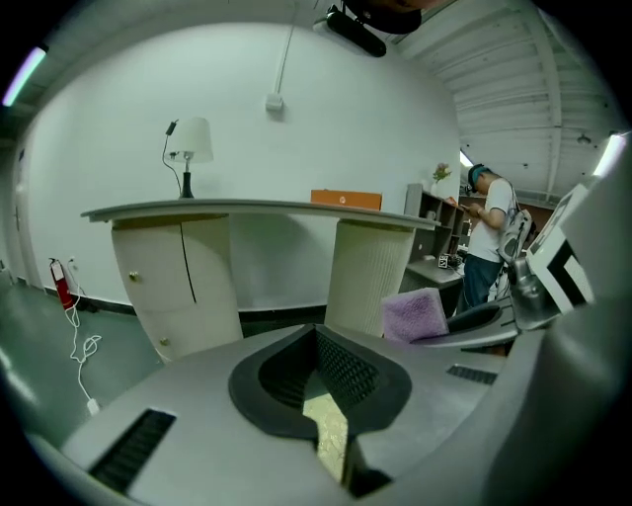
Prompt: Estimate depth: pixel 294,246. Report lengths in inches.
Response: 34.0 in

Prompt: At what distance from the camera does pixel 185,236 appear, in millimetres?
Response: 294 mm

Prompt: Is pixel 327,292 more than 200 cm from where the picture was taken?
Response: no

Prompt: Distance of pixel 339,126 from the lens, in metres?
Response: 0.724 m

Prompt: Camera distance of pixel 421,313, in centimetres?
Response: 11.3 cm

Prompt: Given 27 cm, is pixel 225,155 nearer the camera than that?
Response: no

